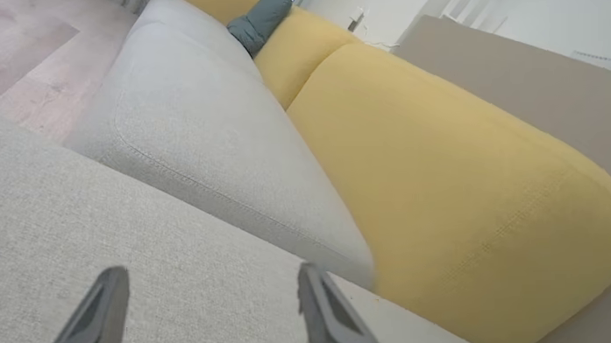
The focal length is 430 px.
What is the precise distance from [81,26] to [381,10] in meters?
1.521

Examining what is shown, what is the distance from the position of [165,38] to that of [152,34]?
65 mm

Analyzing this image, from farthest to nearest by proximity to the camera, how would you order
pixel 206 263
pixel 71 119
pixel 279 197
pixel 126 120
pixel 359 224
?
1. pixel 71 119
2. pixel 359 224
3. pixel 279 197
4. pixel 126 120
5. pixel 206 263

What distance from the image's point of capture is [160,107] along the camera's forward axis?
712mm

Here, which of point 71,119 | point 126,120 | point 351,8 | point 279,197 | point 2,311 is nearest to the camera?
point 2,311

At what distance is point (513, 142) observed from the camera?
2.766 feet

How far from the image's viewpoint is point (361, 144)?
1172 millimetres

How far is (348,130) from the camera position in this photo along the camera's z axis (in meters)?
1.273

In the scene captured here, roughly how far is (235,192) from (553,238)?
508 millimetres

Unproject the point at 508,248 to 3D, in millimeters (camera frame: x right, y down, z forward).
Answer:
(321, 128, 753)

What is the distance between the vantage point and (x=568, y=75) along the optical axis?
1222mm

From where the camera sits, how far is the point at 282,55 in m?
2.065

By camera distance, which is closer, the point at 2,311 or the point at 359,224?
the point at 2,311

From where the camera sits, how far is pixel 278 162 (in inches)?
32.95

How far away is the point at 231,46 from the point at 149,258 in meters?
1.815

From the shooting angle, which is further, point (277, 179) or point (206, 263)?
point (277, 179)

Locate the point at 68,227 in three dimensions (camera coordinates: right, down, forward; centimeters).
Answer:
(-17.2, 3.8, 28.7)

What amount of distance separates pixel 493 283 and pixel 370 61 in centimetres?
84.8

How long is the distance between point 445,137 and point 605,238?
316 mm

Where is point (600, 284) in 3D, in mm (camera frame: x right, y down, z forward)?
(508, 201, 829)

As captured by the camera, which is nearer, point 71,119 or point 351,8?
point 71,119

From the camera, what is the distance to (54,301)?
0.221 metres

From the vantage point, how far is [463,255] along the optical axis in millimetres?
773
